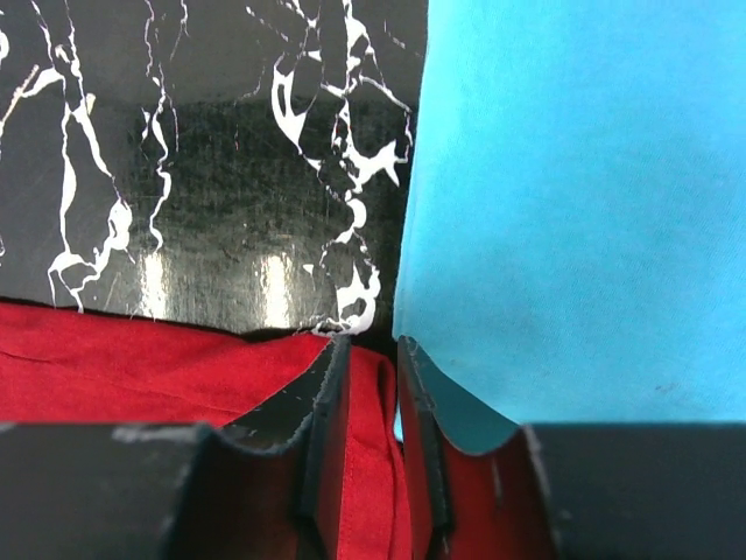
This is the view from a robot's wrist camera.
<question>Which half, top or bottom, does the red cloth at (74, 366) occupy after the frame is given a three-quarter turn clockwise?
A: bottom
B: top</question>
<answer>A</answer>
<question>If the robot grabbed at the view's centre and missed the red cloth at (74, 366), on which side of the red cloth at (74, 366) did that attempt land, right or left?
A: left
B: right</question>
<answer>B</answer>
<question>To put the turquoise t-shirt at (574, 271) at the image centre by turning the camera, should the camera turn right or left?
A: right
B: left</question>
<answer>A</answer>
